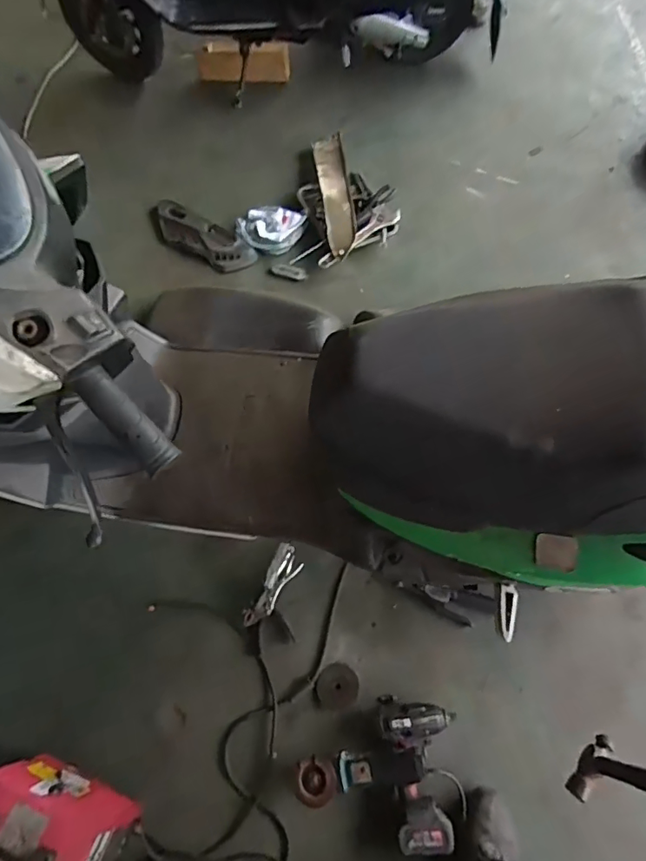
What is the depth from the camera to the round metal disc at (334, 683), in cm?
116.8
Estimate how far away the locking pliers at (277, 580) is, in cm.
122.7
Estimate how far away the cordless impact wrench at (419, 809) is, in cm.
106.1
